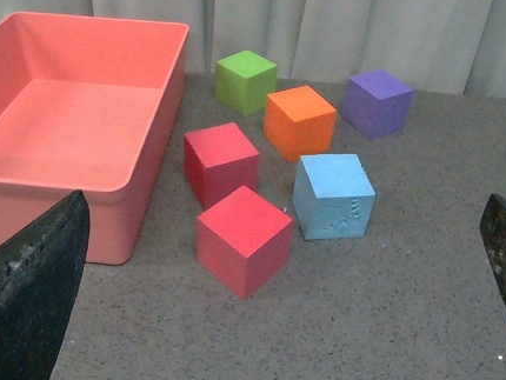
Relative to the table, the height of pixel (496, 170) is 0 millimetres.
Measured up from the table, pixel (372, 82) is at 61 millimetres.
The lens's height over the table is 348 millimetres.
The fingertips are 275 millimetres off the table.
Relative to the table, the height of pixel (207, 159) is 61 millimetres.
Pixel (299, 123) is 55 millimetres above the table.
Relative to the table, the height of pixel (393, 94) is 61 millimetres.
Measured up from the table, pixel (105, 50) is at 61 millimetres.
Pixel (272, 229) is 59 millimetres above the table.
